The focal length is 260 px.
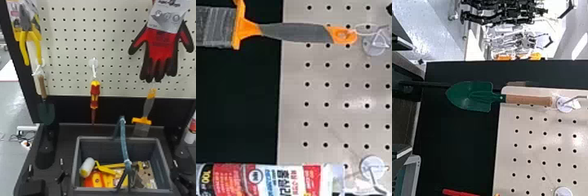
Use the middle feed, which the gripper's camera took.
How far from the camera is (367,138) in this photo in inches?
14.97

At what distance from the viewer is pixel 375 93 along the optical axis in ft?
1.26

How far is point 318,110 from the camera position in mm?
388

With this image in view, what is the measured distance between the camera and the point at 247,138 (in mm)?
400

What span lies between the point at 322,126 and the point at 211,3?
0.876ft

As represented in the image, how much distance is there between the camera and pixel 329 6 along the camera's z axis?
1.299ft

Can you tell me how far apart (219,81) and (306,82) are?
137mm

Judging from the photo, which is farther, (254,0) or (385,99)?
(254,0)

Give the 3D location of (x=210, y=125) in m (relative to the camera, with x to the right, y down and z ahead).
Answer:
(-0.130, 0.042, 0.408)

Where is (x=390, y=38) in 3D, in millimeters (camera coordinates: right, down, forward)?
(141, -88, 383)

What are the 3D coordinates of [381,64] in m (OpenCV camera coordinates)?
(0.129, -0.049, 0.385)

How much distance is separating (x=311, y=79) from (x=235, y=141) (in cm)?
14.9

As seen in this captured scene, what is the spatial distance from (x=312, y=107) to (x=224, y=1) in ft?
0.73

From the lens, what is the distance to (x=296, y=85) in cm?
39.2

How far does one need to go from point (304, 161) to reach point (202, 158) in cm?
15.7

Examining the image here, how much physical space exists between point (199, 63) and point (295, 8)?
0.17m

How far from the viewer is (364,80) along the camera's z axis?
1.264 ft

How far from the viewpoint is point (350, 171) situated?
0.38 metres

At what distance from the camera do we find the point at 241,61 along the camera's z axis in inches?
16.13
